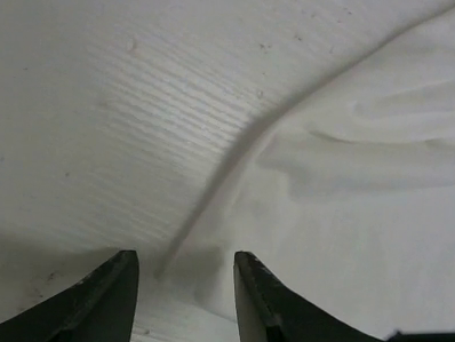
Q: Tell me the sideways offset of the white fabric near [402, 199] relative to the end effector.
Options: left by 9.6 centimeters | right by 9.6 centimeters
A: right by 9.6 centimeters
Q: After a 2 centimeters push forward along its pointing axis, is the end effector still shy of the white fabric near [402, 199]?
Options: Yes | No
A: Yes
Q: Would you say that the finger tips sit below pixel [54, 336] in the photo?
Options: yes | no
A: no
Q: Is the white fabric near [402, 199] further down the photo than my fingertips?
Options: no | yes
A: no
